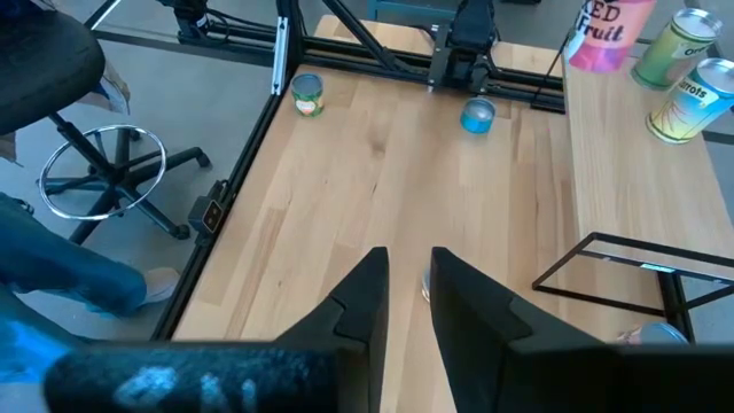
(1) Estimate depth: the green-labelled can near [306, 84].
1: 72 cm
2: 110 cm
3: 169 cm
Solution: 1: 72 cm
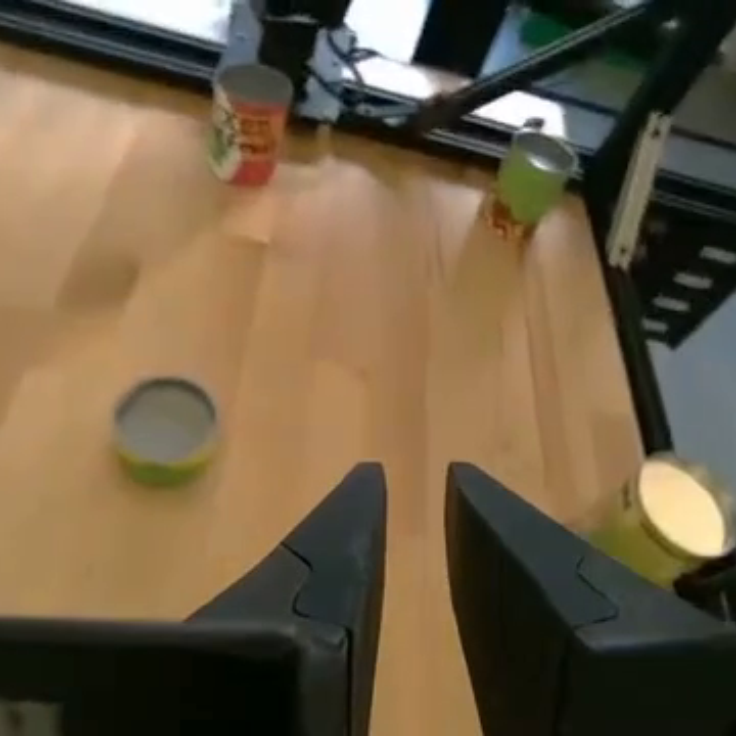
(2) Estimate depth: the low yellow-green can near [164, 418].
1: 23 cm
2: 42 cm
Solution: 2: 42 cm
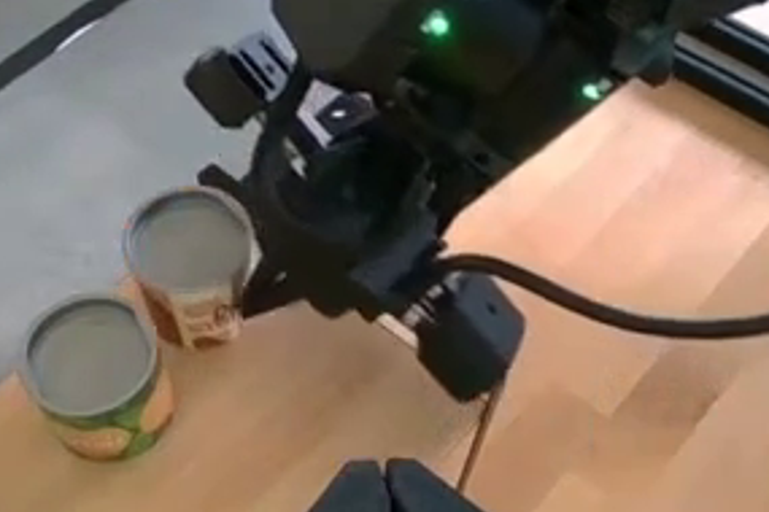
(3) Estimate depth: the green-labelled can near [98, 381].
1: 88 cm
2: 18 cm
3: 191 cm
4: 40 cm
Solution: 4: 40 cm
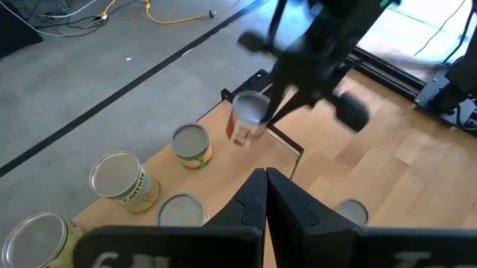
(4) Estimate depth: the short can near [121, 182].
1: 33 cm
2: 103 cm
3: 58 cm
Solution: 1: 33 cm
